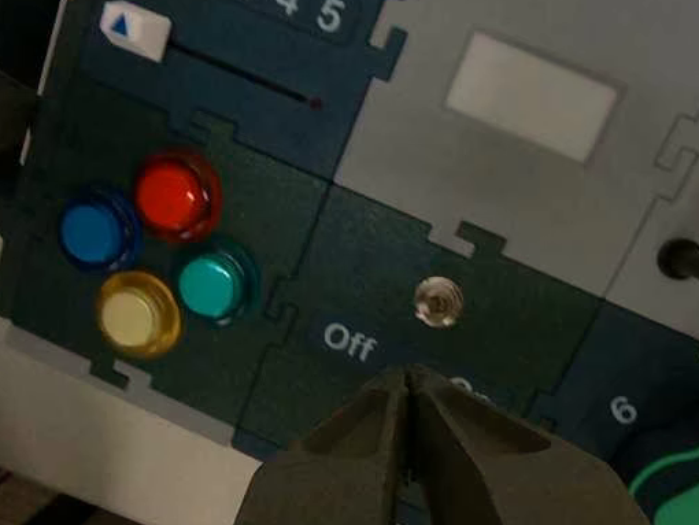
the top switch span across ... 1.7 centimetres.
